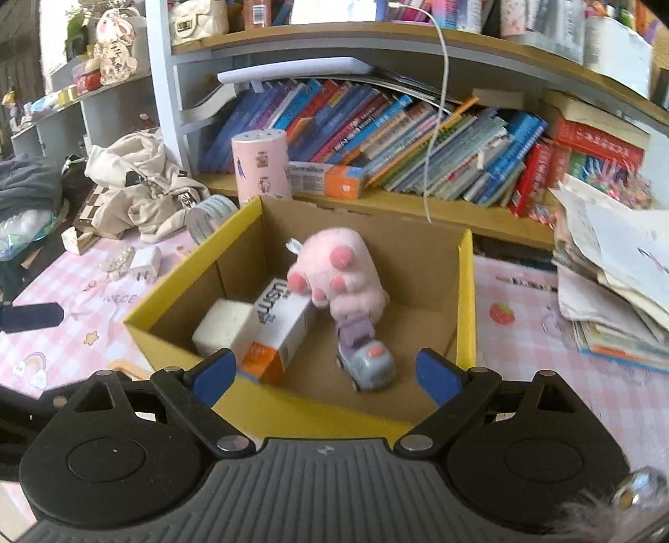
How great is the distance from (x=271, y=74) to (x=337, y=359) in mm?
393

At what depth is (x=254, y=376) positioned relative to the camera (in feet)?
0.82

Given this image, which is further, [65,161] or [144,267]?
[65,161]

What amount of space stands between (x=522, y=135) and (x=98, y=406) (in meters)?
0.57

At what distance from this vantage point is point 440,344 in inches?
12.71

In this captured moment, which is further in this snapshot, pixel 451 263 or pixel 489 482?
pixel 451 263

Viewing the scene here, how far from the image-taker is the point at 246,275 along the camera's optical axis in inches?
13.92

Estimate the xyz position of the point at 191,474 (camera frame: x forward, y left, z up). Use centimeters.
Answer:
(4.4, 2.4, -3.5)

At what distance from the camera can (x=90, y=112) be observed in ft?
1.99

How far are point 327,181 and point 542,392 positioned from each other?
476 millimetres

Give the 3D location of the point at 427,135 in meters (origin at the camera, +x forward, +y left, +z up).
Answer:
(0.435, -0.163, 0.223)

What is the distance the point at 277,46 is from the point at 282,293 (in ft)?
1.50

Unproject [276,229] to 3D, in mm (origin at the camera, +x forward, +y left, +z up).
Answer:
(365, 56, 57)

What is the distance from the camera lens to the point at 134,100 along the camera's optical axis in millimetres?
744

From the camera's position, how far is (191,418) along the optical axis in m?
0.06

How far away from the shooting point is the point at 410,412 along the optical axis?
26.3 centimetres

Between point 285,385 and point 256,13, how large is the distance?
519 mm

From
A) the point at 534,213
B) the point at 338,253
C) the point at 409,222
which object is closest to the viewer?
the point at 338,253

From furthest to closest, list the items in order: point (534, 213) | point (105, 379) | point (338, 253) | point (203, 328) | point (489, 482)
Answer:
point (534, 213), point (338, 253), point (203, 328), point (105, 379), point (489, 482)

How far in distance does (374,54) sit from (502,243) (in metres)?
0.42

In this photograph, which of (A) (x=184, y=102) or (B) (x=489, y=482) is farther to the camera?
(A) (x=184, y=102)

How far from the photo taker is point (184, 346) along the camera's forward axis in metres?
0.27

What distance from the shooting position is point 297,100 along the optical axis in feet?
1.58
